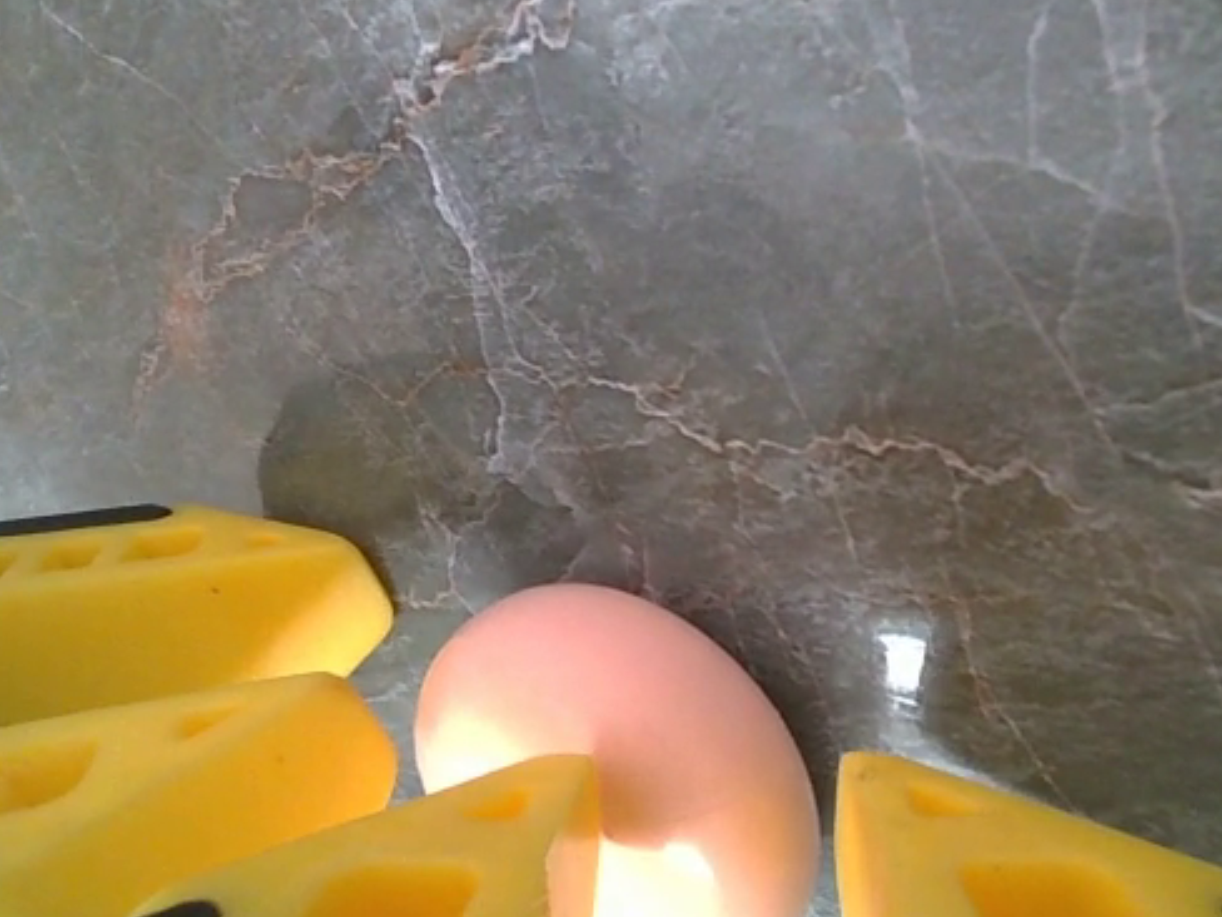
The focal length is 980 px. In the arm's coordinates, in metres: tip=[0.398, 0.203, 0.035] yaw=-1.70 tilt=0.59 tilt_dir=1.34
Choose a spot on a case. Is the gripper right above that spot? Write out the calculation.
Case: at (657, 760)
Spot straight below the gripper: (719, 793)
Gap right in the image: about -0.006 m
Gap up in the image: about 0.002 m
Image right, in the arm's axes = (cos(yaw), sin(yaw)) = (cos(-1.70), sin(-1.70)) = (-0.129, -0.992)
Image up, in the arm's axes = (-sin(yaw), cos(yaw)) = (0.992, -0.129)
Move = gap right * image right + gap up * image up = -0.006 * (-0.129, -0.992) + 0.002 * (0.992, -0.129) = (0.003, 0.006) m
New position = tip + move = (0.398, 0.203) + (0.003, 0.006) = (0.401, 0.209) m
Distance to move = sqrt(0.003^2 + 0.006^2) = 0.007 m
Lined up (within 0.02 m)? 0.007 < 0.02, so yes
